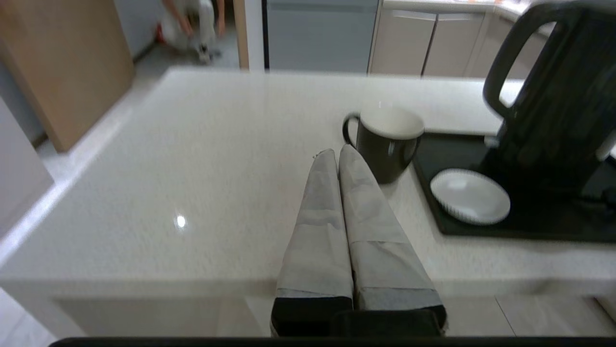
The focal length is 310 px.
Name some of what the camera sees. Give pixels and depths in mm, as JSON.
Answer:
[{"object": "black cup", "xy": [386, 142], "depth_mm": 411}, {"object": "black kettle tray", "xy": [452, 154], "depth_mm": 540}]

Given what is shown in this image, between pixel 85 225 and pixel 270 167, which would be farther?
pixel 270 167

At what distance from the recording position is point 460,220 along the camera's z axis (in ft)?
1.381

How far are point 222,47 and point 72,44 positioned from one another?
1.720 metres

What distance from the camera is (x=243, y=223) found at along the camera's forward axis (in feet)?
1.335

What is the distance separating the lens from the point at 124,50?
251.4 centimetres

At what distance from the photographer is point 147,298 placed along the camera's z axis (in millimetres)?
362

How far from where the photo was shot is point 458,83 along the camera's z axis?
778 millimetres

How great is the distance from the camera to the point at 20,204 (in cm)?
145.9

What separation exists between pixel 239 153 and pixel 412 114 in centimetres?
28.3

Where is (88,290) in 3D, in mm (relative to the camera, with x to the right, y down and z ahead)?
(-244, 126, 347)

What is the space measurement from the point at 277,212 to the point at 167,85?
48.5 cm

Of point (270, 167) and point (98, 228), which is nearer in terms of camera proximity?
point (98, 228)

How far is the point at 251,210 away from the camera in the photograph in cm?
42.8

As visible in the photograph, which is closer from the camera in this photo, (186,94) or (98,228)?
(98,228)

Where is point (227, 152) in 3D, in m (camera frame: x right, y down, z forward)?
(-0.135, -0.043, 0.529)

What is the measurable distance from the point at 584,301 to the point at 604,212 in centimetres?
107.0

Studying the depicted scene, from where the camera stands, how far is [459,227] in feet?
1.336
